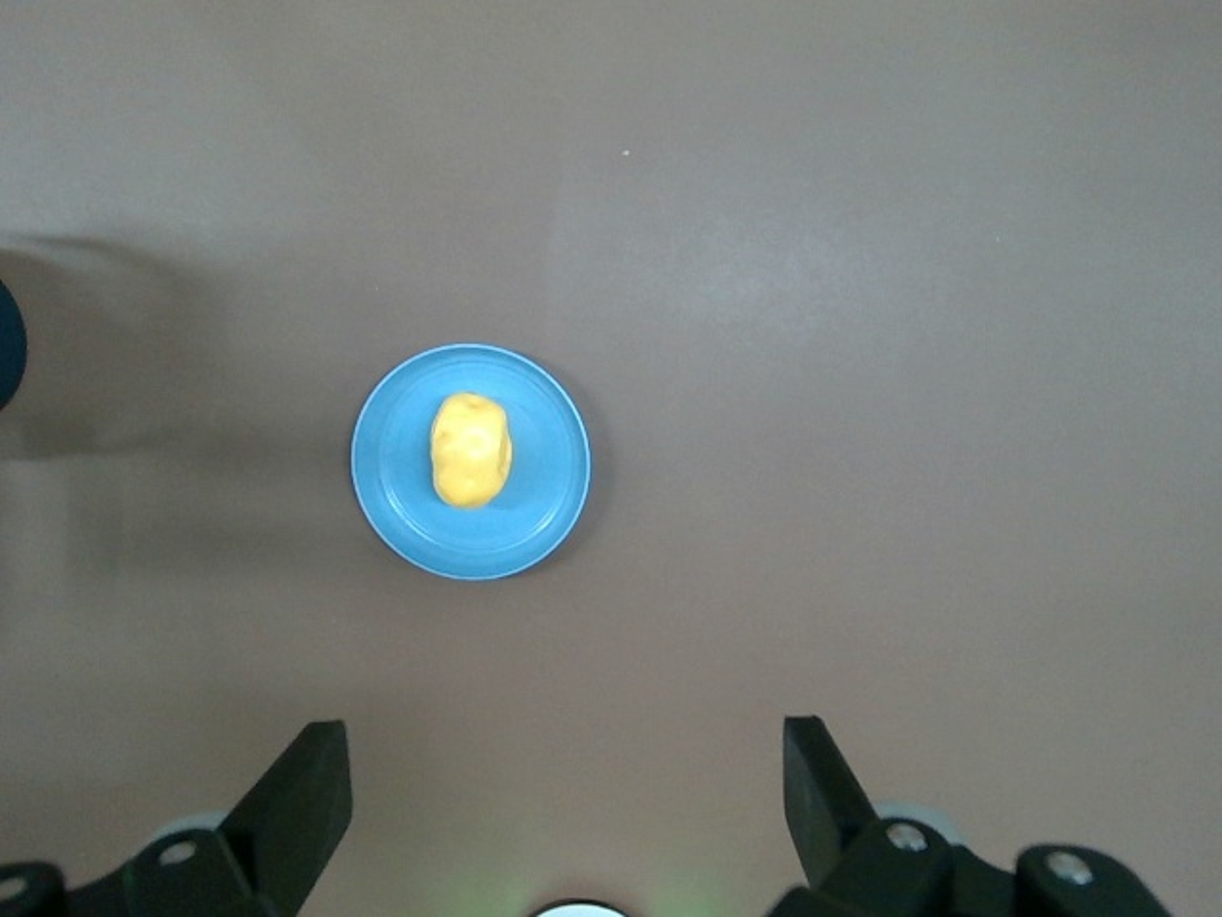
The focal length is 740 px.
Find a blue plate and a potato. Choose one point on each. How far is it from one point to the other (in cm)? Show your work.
Blue plate: pixel (548, 507), depth ≈ 63.2 cm
Potato: pixel (468, 449), depth ≈ 57.9 cm
Offset in the image plane ≈ 7.5 cm
Depth offset = 63.2 - 57.9 = 5.3 cm
Total distance = √(offset in the image plane² + depth offset²) = √(7.5² + 5.3²) = 9.2 cm
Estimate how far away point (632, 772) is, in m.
0.68
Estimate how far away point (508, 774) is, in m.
0.68
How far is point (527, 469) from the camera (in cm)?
62.9
